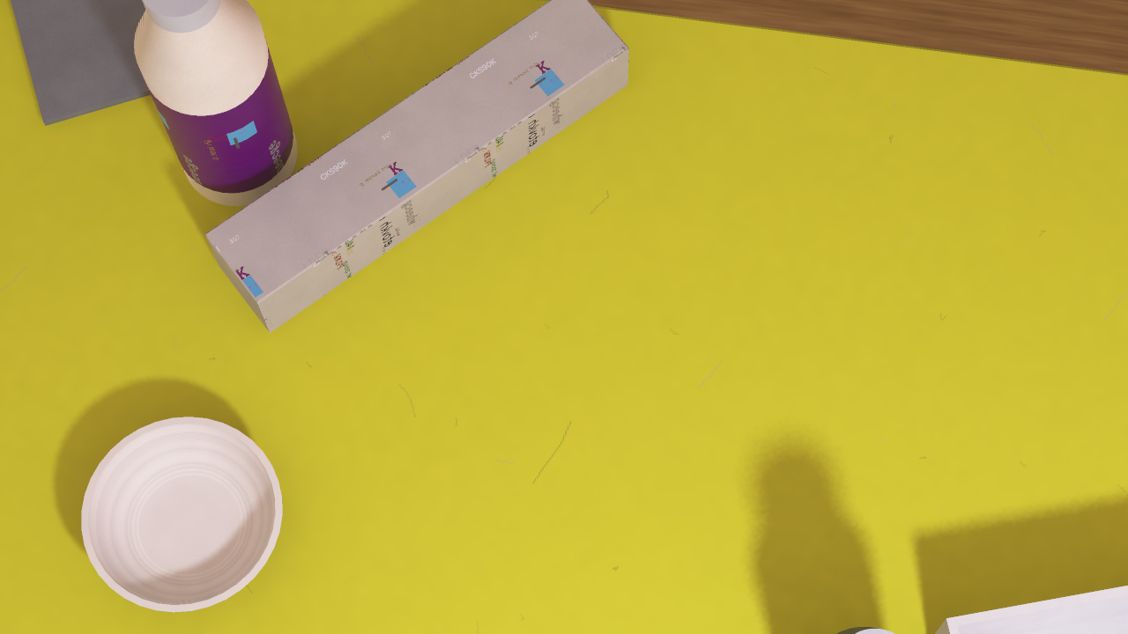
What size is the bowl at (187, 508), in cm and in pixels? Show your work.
Physical size ≈ 8.3 cm
Edges: (107, 582), (256, 446)
Size in pixels = sqrt((256 - 107)^2 + (582 - 446)^2) = 202 px
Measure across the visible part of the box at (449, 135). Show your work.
Physical size ≈ 20.2 cm
Edges: (234, 285), (609, 26)
Size in pixels = sqrt((609 - 234)^2 + (285 - 26)^2) = 456 px
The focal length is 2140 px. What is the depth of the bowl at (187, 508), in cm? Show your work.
Distance from the camera = focal length * physical size / size in pixels = 2140 * 8.3 / 202 = 87.9 cm
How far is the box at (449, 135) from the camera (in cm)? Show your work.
Distance from the camera = focal length * physical size / size in pixels = 2140 * 20.2 / 456 = 94.8 cm
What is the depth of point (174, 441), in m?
0.91
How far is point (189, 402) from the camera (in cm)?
93.4
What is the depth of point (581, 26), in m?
0.95
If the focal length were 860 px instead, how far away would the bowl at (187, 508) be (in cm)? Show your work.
Distance from the camera = focal length * physical size / size in pixels = 860 * 8.3 / 202 = 35.3 cm
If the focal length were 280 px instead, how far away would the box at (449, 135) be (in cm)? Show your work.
Distance from the camera = focal length * physical size / size in pixels = 280 * 20.2 / 456 = 12.4 cm
